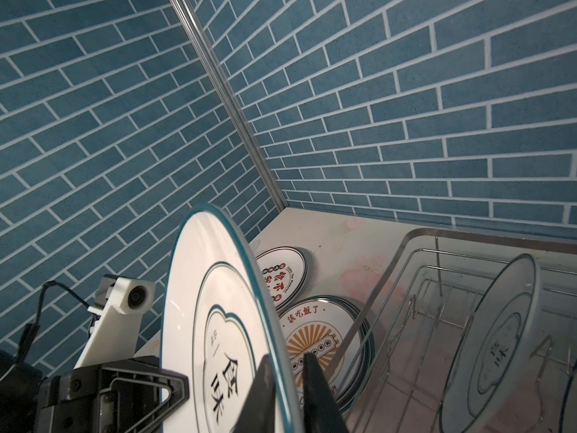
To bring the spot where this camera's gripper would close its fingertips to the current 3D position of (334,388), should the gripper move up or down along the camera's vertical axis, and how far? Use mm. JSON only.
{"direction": "down", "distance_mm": 178}

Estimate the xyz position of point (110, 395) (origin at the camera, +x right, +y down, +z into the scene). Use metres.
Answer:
(-0.138, 0.129, 0.180)

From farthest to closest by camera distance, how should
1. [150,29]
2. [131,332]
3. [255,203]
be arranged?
[255,203], [150,29], [131,332]

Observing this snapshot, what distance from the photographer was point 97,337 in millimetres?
198

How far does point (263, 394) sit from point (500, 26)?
0.46 m

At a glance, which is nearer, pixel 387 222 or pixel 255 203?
pixel 387 222

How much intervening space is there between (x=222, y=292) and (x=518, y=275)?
0.28 meters

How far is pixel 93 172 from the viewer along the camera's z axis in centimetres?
58.0

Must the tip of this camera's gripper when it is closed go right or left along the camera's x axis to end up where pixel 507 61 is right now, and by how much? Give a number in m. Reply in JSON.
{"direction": "right", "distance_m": 0.289}

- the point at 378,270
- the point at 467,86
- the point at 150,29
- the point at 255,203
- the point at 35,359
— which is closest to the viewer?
the point at 467,86

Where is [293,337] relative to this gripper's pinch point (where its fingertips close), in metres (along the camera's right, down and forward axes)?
(0.010, 0.151, 0.340)

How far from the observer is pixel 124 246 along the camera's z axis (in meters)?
0.63

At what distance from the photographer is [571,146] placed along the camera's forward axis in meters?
0.34

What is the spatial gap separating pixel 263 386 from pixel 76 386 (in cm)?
19.6

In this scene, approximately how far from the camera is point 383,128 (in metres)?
0.50

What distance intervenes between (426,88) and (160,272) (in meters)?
0.75

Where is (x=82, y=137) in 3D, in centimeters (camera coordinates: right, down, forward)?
(-47.6, -17.0, 56.3)

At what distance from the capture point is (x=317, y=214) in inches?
30.21

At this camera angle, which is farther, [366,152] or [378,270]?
[366,152]

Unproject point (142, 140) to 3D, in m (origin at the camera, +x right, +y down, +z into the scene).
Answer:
(-0.383, -0.185, 0.642)

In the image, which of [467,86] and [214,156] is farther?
[214,156]

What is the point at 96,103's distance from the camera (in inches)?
22.66

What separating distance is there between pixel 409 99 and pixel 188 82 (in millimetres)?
587

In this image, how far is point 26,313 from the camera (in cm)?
52.2

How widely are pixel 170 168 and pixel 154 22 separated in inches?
13.46

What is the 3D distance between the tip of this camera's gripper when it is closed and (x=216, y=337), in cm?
7.7

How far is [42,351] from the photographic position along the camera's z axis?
54.1 centimetres
